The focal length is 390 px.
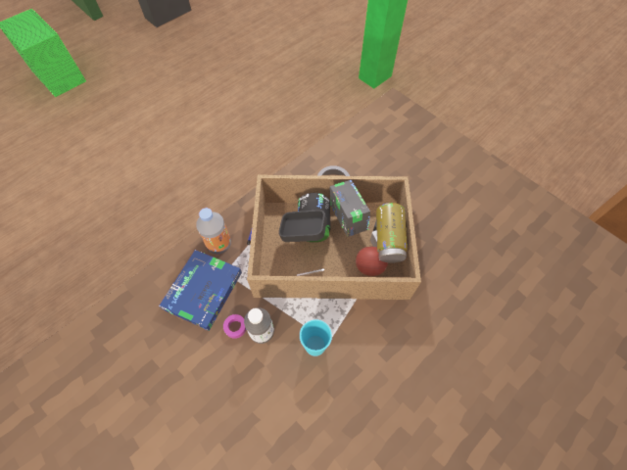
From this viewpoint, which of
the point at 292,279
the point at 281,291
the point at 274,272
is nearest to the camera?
the point at 292,279

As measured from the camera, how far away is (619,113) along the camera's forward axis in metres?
2.30

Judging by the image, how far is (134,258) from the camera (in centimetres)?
183.7

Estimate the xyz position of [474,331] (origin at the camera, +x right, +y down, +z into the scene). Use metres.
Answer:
(0.397, 0.238, 0.971)

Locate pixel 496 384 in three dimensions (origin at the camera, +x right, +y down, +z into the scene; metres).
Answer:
(0.422, 0.345, 0.912)

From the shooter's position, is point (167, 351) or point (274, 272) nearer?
point (167, 351)

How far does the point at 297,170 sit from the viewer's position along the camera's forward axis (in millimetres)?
1208

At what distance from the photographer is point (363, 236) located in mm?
1095

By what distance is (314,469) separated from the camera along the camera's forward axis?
0.83 metres

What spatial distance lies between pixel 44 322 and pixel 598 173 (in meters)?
2.77

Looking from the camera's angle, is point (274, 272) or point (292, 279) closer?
point (292, 279)

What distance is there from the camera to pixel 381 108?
1337 mm

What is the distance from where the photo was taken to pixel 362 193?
1101 mm

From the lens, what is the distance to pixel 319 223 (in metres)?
1.00

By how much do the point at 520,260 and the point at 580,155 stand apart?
148.8 centimetres

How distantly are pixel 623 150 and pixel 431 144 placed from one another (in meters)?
1.61

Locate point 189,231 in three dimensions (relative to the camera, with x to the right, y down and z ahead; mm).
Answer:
(-599, -17, 1908)

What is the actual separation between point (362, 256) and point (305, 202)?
0.696 ft

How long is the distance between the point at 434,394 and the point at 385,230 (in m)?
0.39

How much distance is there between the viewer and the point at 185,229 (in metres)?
1.91

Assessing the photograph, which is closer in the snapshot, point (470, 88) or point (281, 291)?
point (281, 291)

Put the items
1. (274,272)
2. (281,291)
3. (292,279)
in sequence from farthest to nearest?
(274,272), (281,291), (292,279)

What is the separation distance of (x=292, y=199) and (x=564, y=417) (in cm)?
84.2
